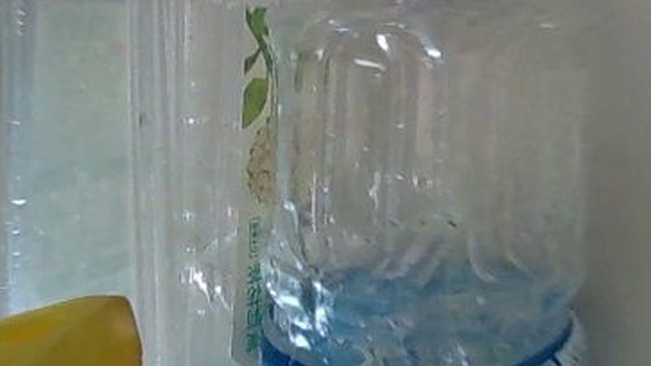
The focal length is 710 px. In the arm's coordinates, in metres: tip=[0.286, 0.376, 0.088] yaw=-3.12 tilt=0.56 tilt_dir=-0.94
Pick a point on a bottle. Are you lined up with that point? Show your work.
Bottle: at (425, 363)
Spot straight below the gripper: (486, 287)
Gap right in the image ≈ -0.007 m
Gap up in the image ≈ -0.011 m
Image right, in the arm's axes = (cos(yaw), sin(yaw)) = (cos(-3.12), sin(-3.12)) = (-1.000, -0.022)
Image up, in the arm's axes = (-sin(yaw), cos(yaw)) = (0.022, -1.000)
Move = gap right × image right + gap up × image up = -0.007 × (-1.000, -0.022) + (-0.011) × (0.022, -1.000) = (0.007, 0.011) m
New position = tip + move = (0.286, 0.376) + (0.007, 0.011) = (0.293, 0.387) m
Distance to move = √(0.007² + 0.011²) = 0.013 m
Lined up (within 0.02 m)? 0.013 < 0.02, so yes
